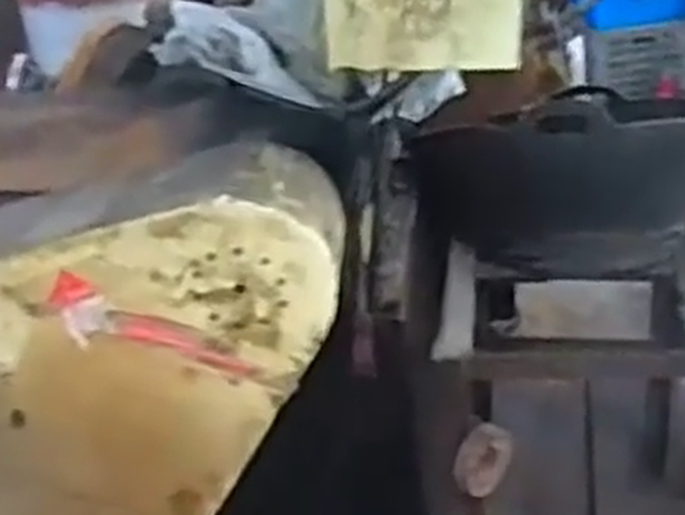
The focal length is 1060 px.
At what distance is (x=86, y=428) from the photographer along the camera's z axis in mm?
1375

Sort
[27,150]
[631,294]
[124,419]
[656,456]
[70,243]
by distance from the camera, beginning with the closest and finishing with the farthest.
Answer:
[70,243] → [124,419] → [27,150] → [656,456] → [631,294]

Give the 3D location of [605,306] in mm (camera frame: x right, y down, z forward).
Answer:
(641, 115, 2577)

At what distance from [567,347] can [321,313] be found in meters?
0.842

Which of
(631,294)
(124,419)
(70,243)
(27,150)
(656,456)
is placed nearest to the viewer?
(70,243)

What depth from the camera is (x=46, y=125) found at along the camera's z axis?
1.563 m

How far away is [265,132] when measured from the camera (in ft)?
4.436

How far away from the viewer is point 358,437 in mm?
1478

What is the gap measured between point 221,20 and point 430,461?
0.678m

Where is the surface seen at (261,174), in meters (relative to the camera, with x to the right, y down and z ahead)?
(-0.092, -0.097, 1.215)

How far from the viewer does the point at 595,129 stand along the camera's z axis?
1595 millimetres

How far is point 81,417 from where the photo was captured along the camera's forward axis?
4.475 ft

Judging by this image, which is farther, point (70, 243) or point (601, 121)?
point (601, 121)

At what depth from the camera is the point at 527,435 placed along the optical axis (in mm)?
1982

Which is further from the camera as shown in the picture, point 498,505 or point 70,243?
point 498,505

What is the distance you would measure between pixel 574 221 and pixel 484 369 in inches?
17.85

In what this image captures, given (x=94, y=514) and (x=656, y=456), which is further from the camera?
(x=656, y=456)

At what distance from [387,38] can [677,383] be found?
1122 mm

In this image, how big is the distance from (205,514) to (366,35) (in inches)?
26.10

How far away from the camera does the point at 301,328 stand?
122.8 centimetres

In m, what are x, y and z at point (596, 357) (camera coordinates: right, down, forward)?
(0.461, 0.178, 1.926)

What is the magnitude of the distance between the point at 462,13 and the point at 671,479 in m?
1.196

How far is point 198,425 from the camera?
132.3 centimetres
